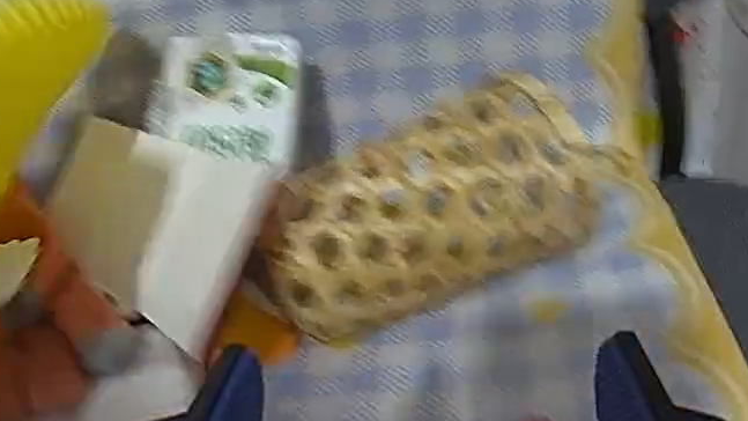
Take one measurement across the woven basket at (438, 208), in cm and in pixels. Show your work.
Physical span ≈ 7.4 cm
Opposite edges: (398, 128), (471, 289)
Span in the image = √((471 − 398)² + (289 − 128)²) = 177 px
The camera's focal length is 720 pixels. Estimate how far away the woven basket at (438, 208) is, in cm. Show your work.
Depth = focal length × physical span ÷ span in the image = 720 × 7.4 ÷ 177 = 30.1 cm
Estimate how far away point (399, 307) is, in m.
0.29
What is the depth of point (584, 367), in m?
0.28
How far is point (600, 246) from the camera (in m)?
0.34
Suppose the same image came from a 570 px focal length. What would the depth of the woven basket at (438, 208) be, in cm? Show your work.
Depth = focal length × physical span ÷ span in the image = 570 × 7.4 ÷ 177 = 23.8 cm
